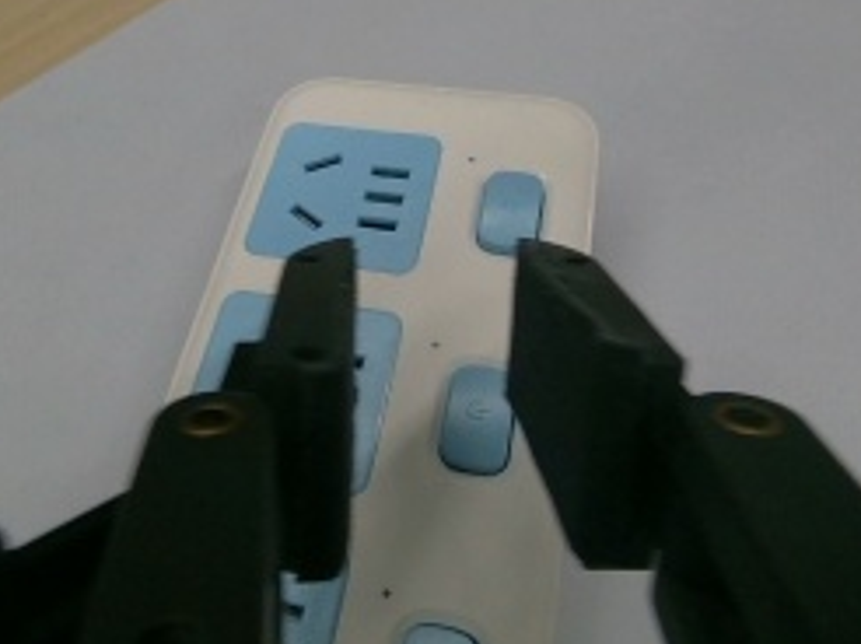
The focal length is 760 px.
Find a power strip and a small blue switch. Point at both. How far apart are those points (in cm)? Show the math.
Power strip: at (435, 173), depth ≈ 15.2 cm
Small blue switch: at (512, 201), depth ≈ 14.6 cm
Gap in the image plane ≈ 1.6 cm
Depth gap = 15.2 − 14.6 = 0.6 cm
Straight-line distance = √(gap in the image plane² + depth gap²) = √(1.6² + 0.6²) = 1.7 cm
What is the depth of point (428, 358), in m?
0.132
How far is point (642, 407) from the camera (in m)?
0.077
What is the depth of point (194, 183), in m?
0.195
